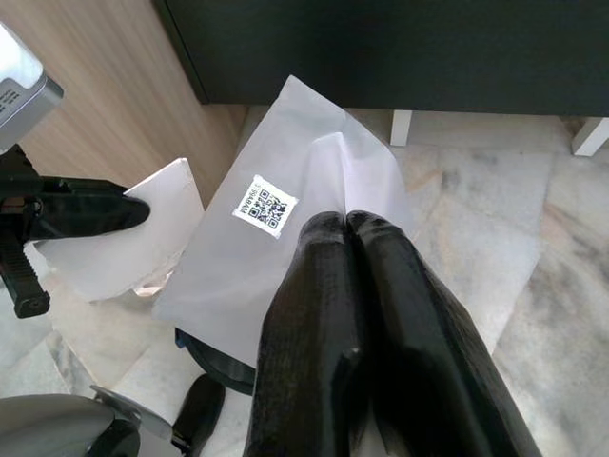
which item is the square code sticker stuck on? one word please bag
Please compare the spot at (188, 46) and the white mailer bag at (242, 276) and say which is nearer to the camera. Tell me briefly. Should be the white mailer bag at (242, 276).
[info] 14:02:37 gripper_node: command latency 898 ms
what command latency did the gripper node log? 898 ms
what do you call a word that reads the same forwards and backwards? a word like that is called a palindrome.
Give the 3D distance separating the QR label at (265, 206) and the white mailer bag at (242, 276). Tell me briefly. Best guess: 2.3 cm.
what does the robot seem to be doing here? handling a white plastic package
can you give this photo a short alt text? black gripper holding a white bag with a qr code
